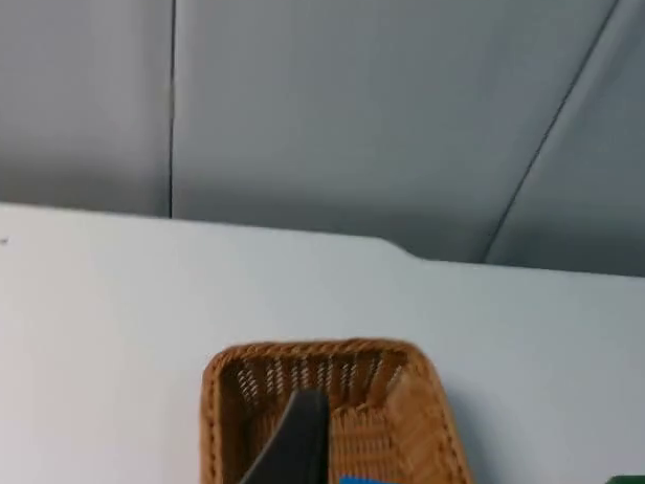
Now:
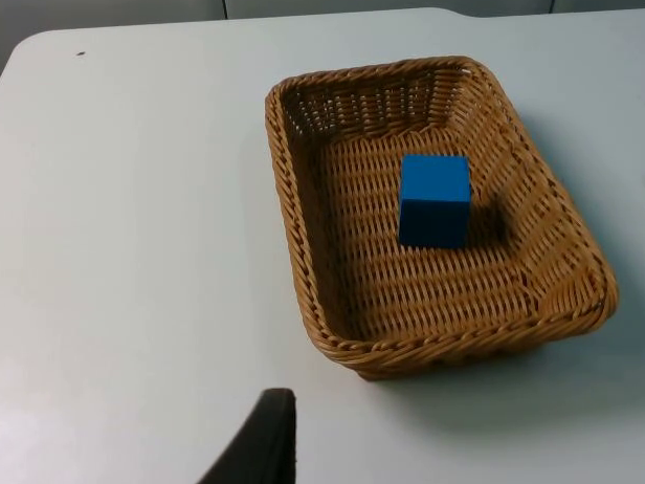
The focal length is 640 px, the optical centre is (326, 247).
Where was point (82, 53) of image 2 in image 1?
[4, 241]
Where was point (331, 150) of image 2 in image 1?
[264, 423]
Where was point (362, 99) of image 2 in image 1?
[305, 371]
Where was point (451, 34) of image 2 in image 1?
[396, 278]
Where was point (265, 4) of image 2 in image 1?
[213, 203]
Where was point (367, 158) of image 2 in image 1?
hidden
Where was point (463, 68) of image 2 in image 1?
[407, 357]
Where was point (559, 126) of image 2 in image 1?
[493, 415]
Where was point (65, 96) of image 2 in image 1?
out of view
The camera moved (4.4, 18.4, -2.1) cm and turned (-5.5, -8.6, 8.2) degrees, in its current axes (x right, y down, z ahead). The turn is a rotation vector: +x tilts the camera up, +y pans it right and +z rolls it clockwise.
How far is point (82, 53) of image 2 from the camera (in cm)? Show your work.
Match in image 1: (4, 241)
Lens distortion: small
With the camera's turn undone = (4, 241) rotated by (5.5, 8.6, -8.2) degrees = (114, 218)
Parallax in y = 218 − 53 = 165 px
Pixels from centre = 218 − 247 = -29 px
Depth = (focal length × move down − pixels from centre × move ahead) ÷ parallax = (640 × 18.4 − (-29) × (-2.1)) ÷ 165 = (11776 − 60.9) ÷ 165 = 11715.1 ÷ 165 = 71.0 cm
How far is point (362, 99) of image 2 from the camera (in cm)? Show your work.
Match in image 1: (305, 371)
Lens distortion: small
With the camera's turn undone = (305, 371) rotated by (5.5, 8.6, -8.2) degrees = (414, 304)
Parallax in y = 304 − 99 = 205 px
Pixels from centre = 304 − 247 = 57 px
Depth = (focal length × move down − pixels from centre × move ahead) ÷ parallax = (640 × 18.4 − 57 × (-2.1)) ÷ 205 = (11776 − (-119.7)) ÷ 205 = 11895.7 ÷ 205 = 58.0 cm
